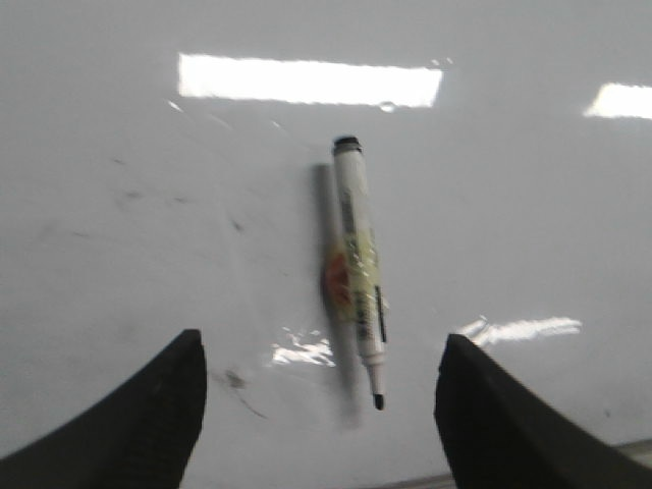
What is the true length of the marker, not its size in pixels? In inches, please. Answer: About 5.4 inches
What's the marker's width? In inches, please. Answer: About 0.6 inches
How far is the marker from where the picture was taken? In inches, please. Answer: About 9.8 inches
